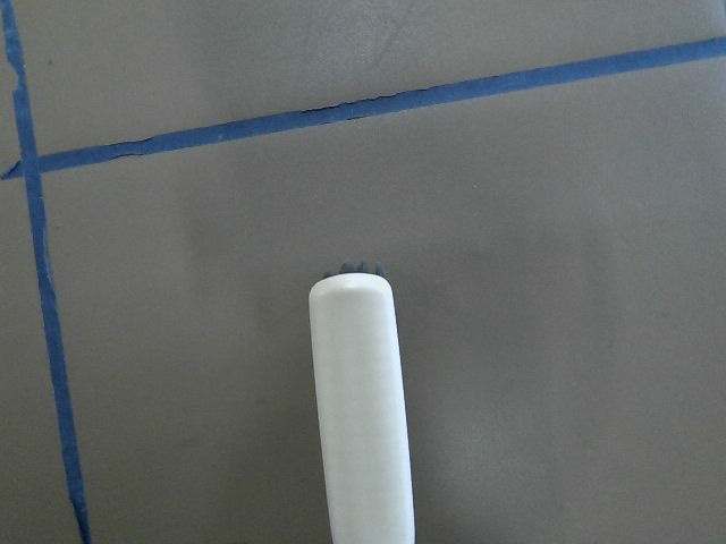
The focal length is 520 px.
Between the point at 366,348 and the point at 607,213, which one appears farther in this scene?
the point at 607,213

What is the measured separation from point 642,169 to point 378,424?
19.9 centimetres

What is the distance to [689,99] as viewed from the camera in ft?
0.94

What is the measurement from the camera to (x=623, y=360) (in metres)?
0.29

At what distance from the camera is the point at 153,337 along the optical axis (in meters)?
0.30

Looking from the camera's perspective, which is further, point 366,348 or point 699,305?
point 699,305

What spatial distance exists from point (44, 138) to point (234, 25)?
0.422 feet

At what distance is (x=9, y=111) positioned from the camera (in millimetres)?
306

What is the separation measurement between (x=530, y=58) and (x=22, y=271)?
0.32 m

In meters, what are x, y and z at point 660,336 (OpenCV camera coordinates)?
(0.162, 0.036, 0.287)

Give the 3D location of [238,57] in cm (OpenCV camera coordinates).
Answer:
(-7.2, -12.1, 29.8)

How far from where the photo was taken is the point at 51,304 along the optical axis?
30.6 cm

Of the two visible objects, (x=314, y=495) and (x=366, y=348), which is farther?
(x=314, y=495)

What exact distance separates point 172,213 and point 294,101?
0.310 feet

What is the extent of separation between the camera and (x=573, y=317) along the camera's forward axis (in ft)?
0.95

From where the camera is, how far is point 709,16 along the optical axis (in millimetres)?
284

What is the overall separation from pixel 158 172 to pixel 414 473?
0.23 metres

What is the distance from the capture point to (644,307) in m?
0.29

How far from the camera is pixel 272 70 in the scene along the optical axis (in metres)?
0.30

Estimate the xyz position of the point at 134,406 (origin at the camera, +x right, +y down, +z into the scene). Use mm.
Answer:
(-133, 79, 303)

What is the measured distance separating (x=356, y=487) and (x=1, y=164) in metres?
0.27
